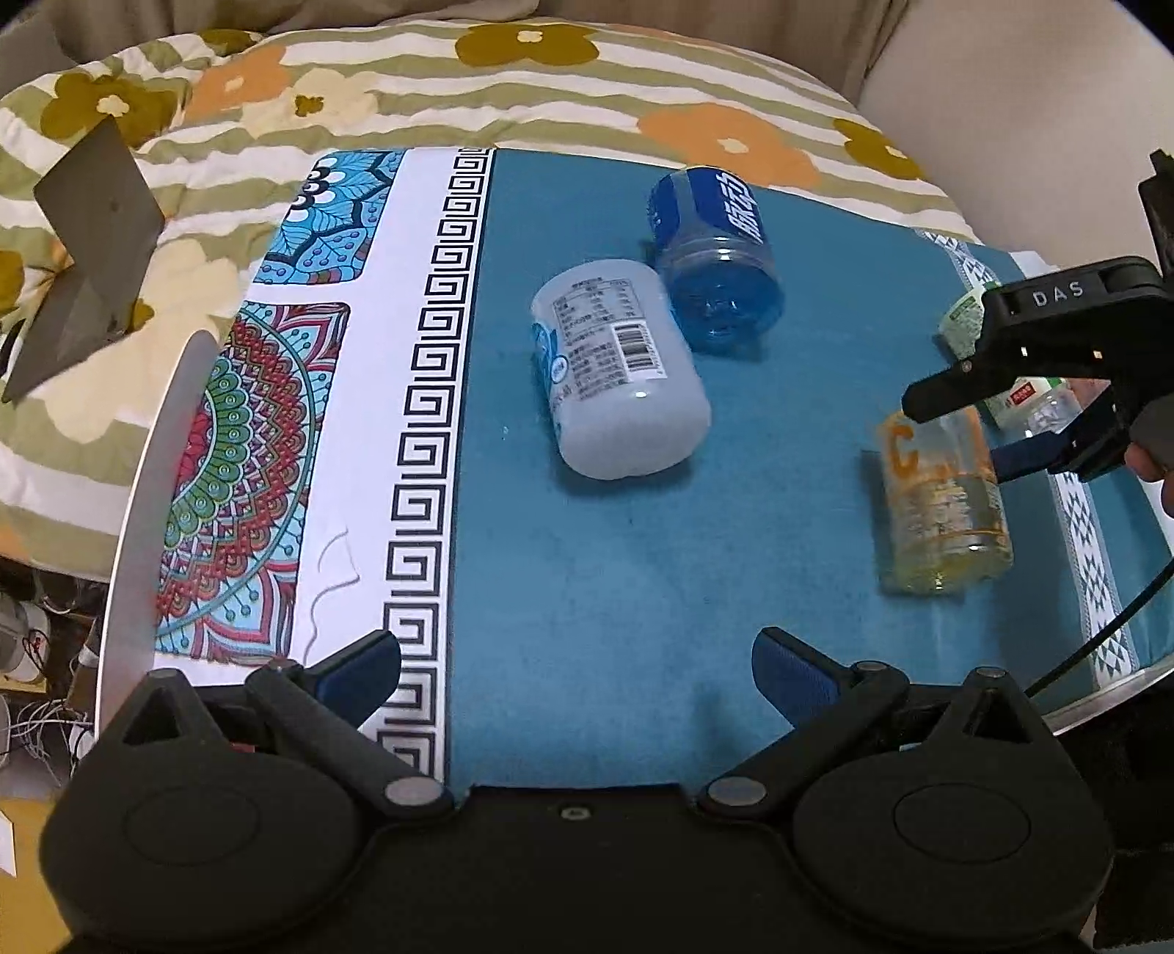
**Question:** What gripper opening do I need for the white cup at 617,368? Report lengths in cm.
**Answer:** 5.6 centimetres.

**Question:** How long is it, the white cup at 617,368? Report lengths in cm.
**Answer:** 8.9 centimetres.

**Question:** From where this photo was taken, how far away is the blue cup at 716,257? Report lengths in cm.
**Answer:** 21.8 centimetres.

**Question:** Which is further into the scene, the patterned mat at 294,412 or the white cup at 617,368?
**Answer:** The patterned mat.

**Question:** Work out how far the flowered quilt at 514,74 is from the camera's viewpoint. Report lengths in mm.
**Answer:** 689 millimetres.

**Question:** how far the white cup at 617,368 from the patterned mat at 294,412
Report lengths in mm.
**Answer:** 149 millimetres.

